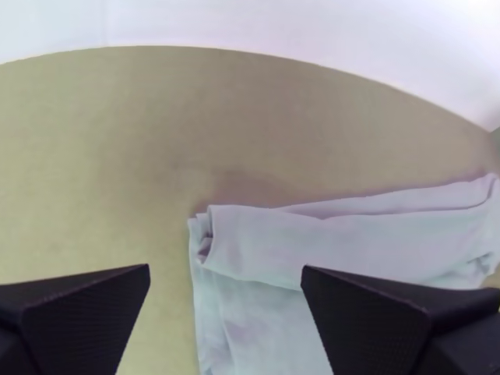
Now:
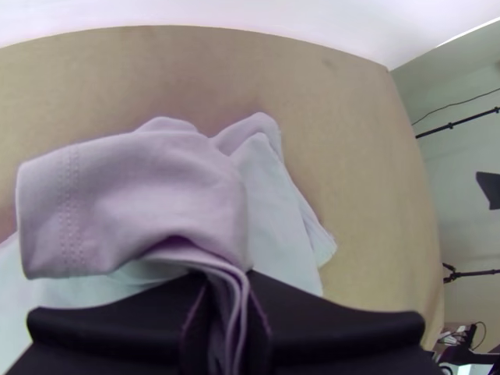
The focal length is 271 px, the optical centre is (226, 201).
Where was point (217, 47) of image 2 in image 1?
[423, 110]
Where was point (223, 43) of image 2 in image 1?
[424, 108]
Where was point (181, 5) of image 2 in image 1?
[404, 75]
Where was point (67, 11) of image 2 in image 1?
[352, 56]
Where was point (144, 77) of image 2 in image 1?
[402, 122]
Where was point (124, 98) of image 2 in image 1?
[398, 133]
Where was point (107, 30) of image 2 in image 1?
[373, 80]
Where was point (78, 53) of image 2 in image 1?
[366, 91]
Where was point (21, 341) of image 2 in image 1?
hidden
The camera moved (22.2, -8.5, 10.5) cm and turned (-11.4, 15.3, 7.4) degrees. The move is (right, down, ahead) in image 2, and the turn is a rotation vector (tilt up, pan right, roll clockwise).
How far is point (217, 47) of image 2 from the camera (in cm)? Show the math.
Match in image 1: (423, 110)
Lens distortion: too large to triangulate
Depth by eye ≈ 27.8 cm
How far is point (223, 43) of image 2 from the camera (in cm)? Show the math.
Match in image 1: (424, 108)
Lens distortion: too large to triangulate
Depth by eye ≈ 28.4 cm
